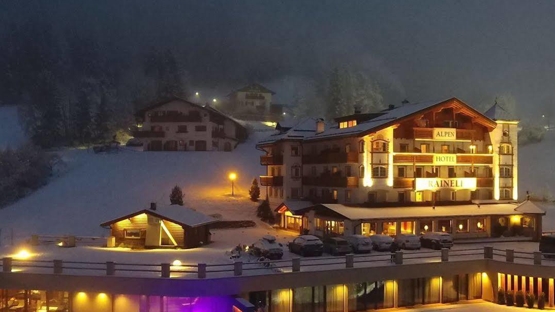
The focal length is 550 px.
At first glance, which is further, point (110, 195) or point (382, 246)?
point (110, 195)

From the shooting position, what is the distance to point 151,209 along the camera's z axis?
3933 cm

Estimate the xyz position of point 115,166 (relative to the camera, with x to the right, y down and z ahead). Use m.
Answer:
(-19.72, 1.31, 70.66)

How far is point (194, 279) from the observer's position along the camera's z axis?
26.9 m

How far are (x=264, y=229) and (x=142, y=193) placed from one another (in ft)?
55.8

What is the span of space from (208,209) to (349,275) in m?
28.1

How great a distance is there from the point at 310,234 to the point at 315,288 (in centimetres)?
1338

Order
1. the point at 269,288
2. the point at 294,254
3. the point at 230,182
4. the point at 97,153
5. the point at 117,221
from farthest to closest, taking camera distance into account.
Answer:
the point at 97,153
the point at 230,182
the point at 117,221
the point at 294,254
the point at 269,288

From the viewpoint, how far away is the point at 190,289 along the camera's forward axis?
26.7m

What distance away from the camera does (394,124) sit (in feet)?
146

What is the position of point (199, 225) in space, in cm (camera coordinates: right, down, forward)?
(-523, 476, 3832)

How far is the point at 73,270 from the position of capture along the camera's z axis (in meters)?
28.8

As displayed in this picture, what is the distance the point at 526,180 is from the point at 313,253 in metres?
51.0

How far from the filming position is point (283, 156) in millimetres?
54829

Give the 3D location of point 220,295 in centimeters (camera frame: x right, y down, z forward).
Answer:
(-268, 669, 2681)

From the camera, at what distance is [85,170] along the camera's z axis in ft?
229

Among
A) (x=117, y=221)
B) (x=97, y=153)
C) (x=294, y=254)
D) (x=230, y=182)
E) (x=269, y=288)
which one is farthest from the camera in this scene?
(x=97, y=153)

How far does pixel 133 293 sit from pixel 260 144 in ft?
112

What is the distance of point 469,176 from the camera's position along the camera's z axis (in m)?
46.2

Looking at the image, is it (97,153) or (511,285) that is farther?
(97,153)

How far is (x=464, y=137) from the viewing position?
46.4 meters

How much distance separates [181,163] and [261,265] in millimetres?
43784
